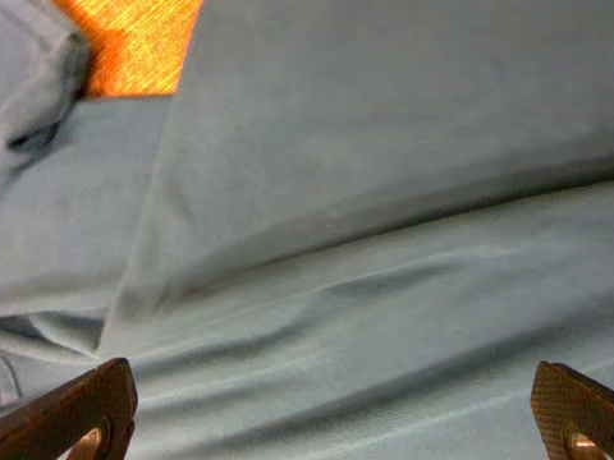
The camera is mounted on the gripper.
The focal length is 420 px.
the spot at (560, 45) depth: 0.19 meters.
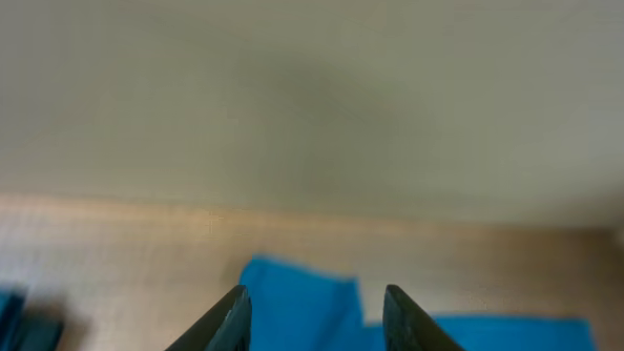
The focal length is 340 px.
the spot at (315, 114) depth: 0.29 meters.
